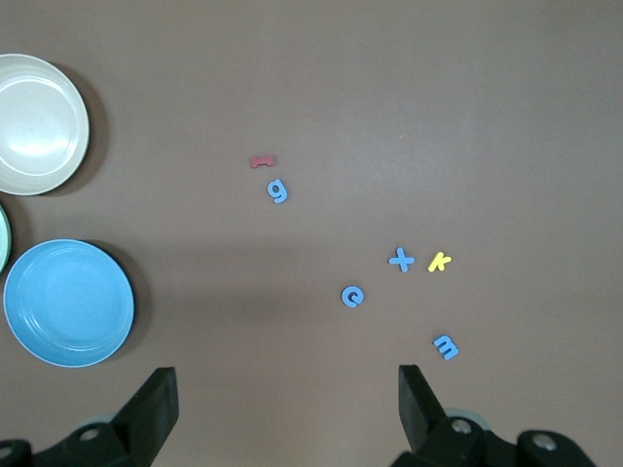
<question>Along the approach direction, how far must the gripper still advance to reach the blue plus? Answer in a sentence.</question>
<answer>Measured along the approach axis, the fingertips are short of the blue plus by 0.403 m.</answer>
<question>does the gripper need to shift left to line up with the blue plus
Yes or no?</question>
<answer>no</answer>
